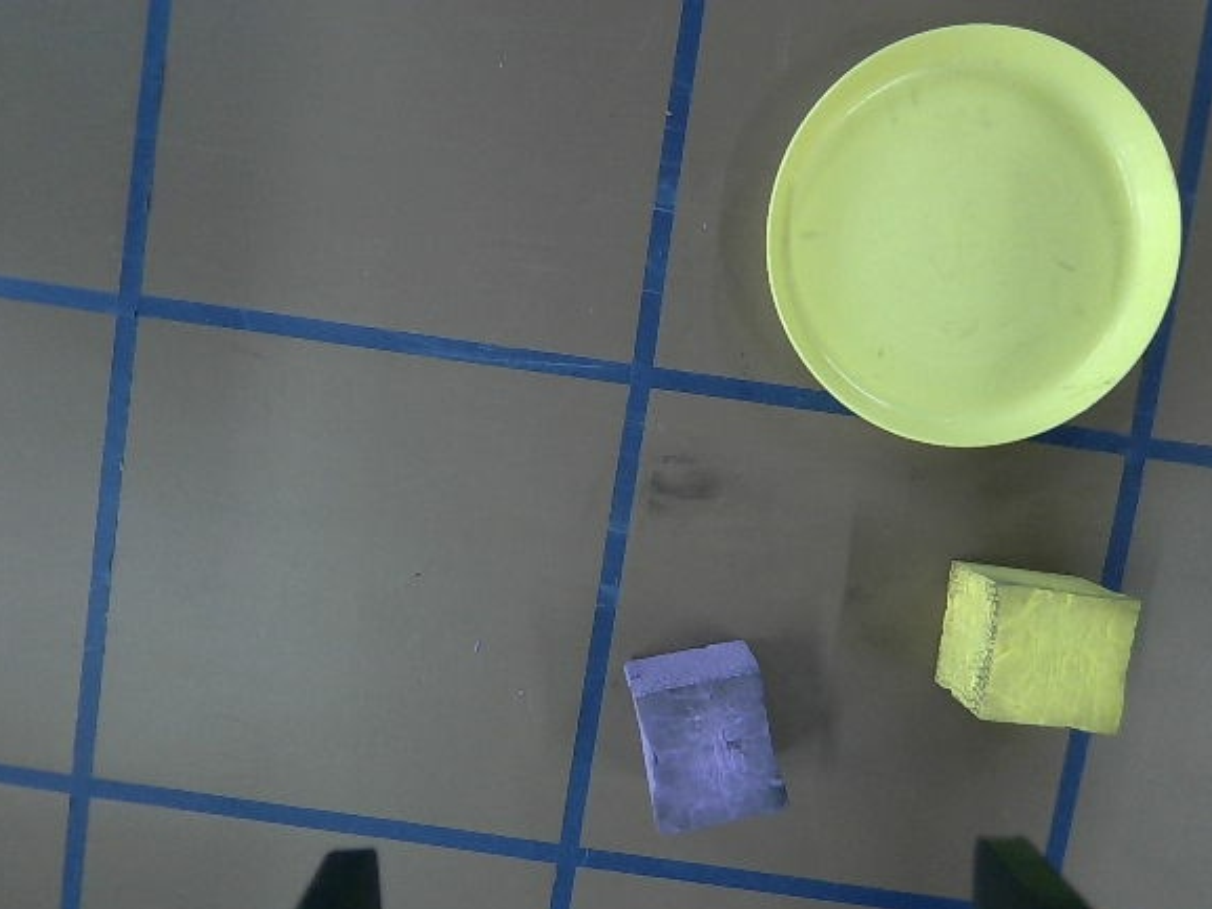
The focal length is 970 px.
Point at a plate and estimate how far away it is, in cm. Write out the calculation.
Pixel: (971, 234)
Edges: (823, 386), (1123, 86)
Apparent size = sqrt((1123 - 823)**2 + (386 - 86)**2) = 424 px
Real size ~ 18.5 cm
Distance = focal length * real size / apparent size = 970 * 18.5 / 424 = 42.3 cm
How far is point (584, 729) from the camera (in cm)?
47.6
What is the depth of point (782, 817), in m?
0.479
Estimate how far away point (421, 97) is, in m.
0.446
